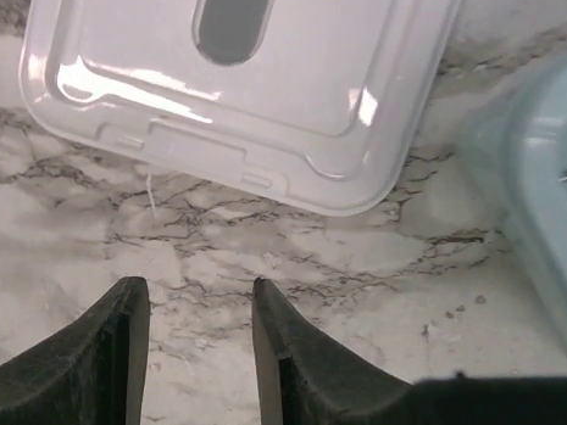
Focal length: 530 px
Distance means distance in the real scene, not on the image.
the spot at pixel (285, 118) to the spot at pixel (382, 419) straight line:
247 millimeters.
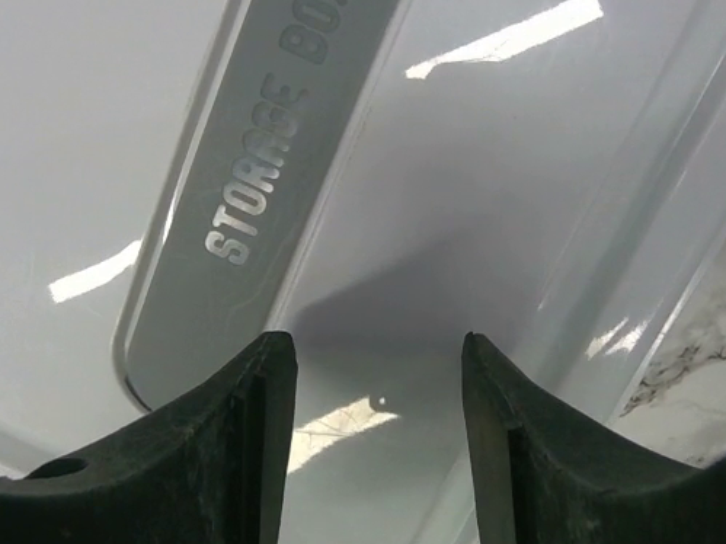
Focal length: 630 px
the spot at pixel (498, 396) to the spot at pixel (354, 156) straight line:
71 millimeters.
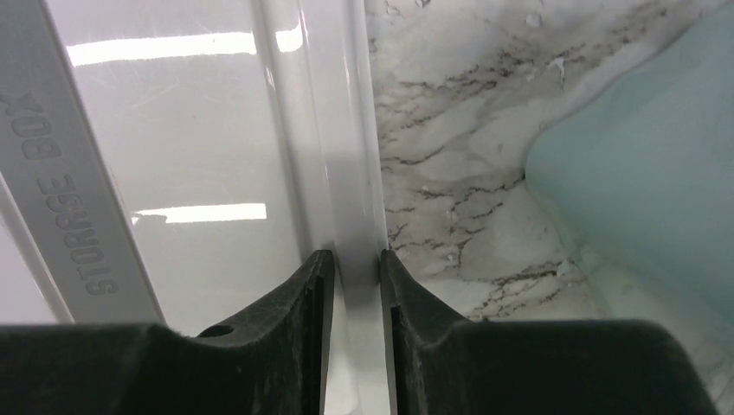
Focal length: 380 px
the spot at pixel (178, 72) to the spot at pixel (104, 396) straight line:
125 millimeters.
